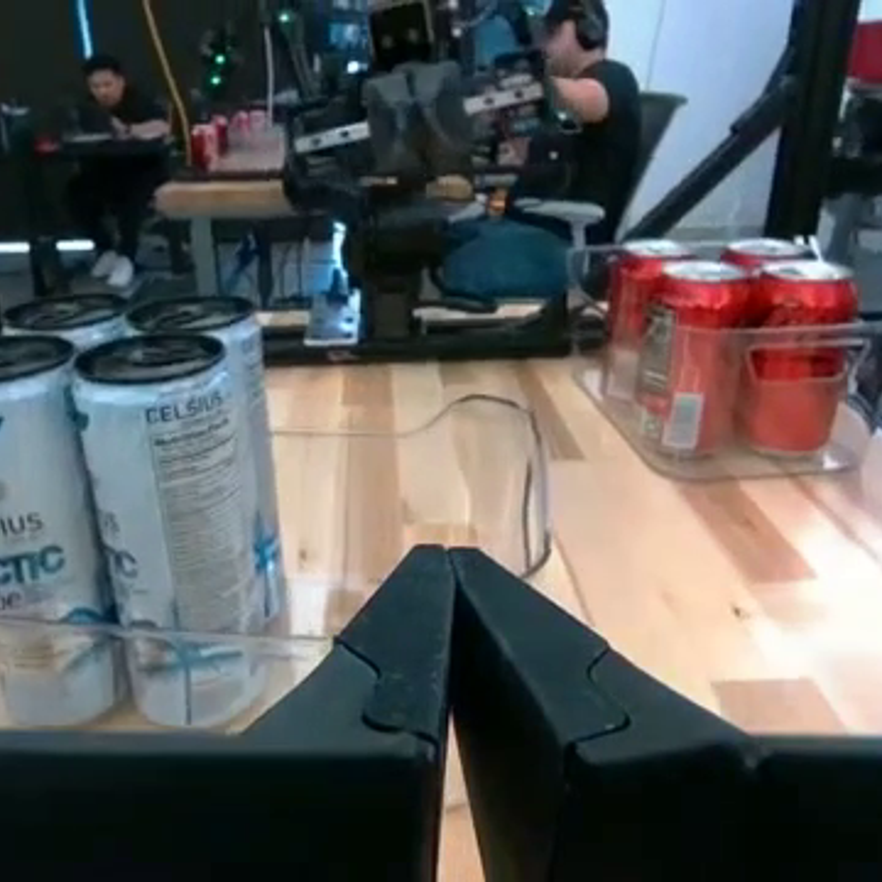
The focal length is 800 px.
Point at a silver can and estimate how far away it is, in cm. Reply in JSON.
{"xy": [158, 405], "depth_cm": 27.5}
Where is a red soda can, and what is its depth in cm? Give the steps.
Position in the image: (804, 290)
Edge pixels: (785, 454), (811, 260)
Apparent size = √((811 - 785)² + (454 - 260)²) = 196 px
Actual size ≈ 12.7 cm
Distance from the camera = focal length × actual size / apparent size = 800 × 12.7 / 196 = 51.8 cm
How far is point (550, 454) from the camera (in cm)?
51.9
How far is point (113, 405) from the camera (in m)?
0.276
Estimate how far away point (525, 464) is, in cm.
50.8
